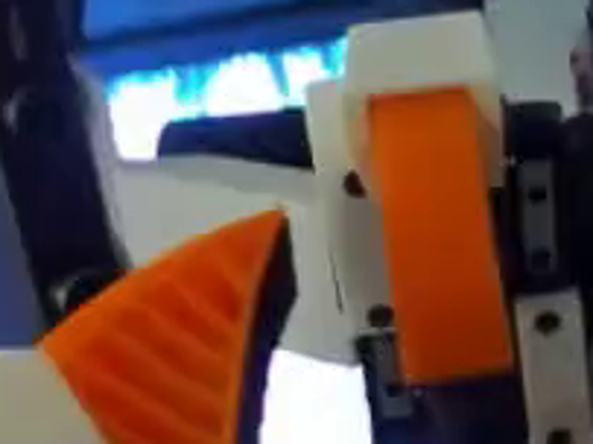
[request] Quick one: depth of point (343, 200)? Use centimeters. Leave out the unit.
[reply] 27.7
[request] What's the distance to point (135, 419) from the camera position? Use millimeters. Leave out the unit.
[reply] 131
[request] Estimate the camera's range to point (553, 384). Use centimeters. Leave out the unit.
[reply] 29.8
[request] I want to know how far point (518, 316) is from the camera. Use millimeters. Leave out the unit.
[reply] 288
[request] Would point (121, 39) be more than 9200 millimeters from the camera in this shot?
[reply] No.
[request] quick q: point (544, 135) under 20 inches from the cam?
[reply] Yes.
